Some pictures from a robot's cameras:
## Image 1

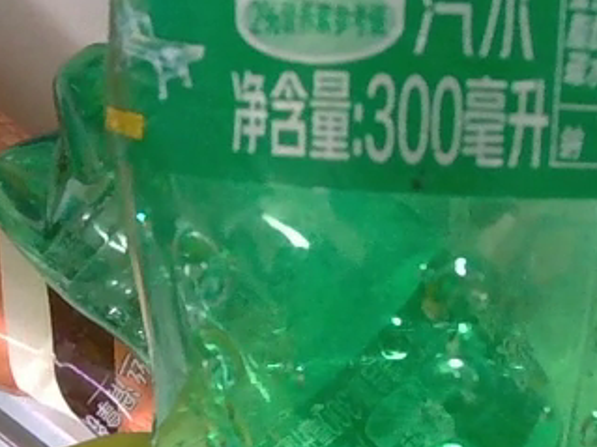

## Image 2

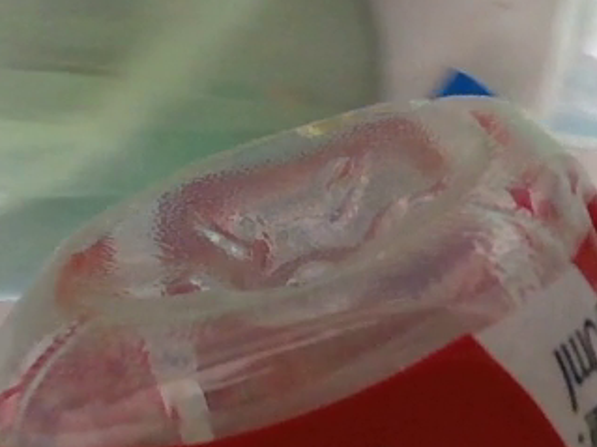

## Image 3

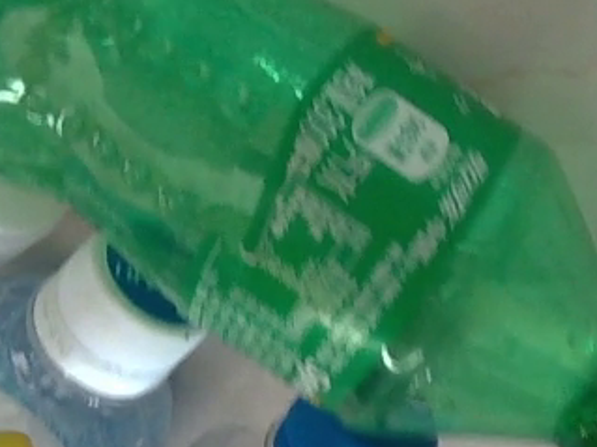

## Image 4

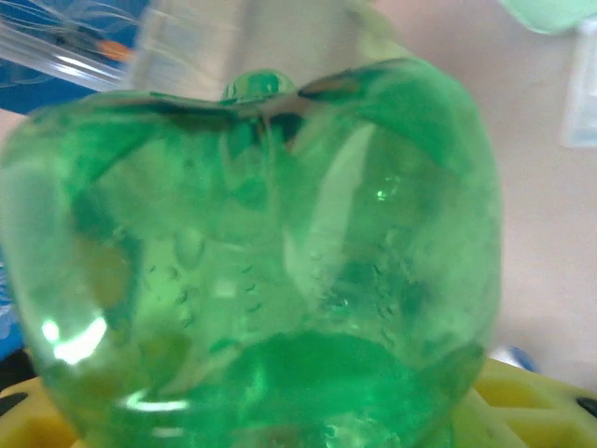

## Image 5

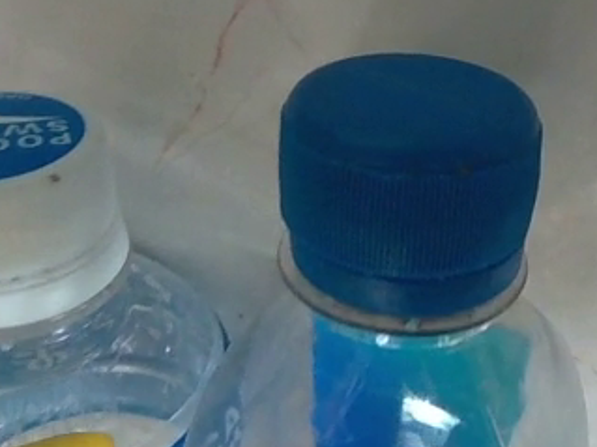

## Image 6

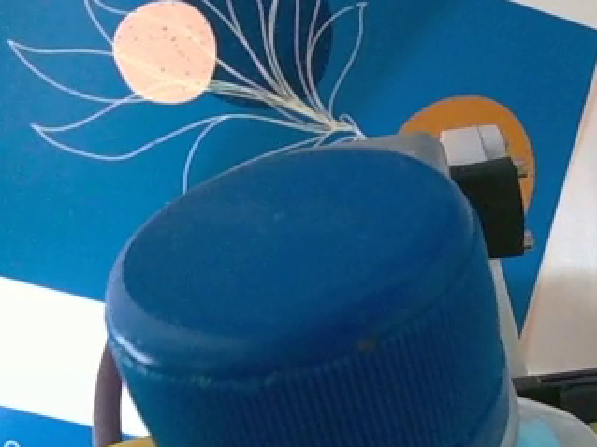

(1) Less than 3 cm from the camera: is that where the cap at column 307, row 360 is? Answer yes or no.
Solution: No
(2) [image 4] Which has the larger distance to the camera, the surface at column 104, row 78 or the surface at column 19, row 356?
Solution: The surface at column 104, row 78
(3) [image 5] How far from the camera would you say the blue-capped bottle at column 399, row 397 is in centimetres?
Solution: 9.2 cm
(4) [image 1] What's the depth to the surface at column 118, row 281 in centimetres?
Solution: 12.9 cm
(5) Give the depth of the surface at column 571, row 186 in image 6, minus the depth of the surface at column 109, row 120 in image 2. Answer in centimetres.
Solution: 57.1 cm
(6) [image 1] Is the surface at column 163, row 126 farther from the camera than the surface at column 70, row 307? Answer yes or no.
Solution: No
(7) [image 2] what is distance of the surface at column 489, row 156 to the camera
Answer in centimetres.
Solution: 6.9 cm
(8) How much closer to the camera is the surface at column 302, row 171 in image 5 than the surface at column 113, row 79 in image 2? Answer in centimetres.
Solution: 10.7 cm
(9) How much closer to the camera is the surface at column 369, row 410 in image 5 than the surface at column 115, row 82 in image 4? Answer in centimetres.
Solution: 69.2 cm
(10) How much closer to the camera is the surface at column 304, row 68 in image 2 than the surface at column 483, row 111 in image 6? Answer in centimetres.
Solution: 46.7 cm
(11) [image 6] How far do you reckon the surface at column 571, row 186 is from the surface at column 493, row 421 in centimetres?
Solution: 74.7 cm
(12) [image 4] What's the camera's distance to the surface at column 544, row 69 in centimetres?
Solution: 33.1 cm
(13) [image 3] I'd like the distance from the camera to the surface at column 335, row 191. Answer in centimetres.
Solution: 10.4 cm
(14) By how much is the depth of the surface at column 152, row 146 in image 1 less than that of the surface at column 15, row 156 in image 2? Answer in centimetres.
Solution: 10.4 cm
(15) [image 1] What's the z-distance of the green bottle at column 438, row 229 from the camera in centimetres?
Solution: 6.3 cm
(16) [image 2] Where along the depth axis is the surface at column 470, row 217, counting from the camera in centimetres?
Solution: 6.1 cm
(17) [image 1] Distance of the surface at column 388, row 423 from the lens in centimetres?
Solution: 6.7 cm
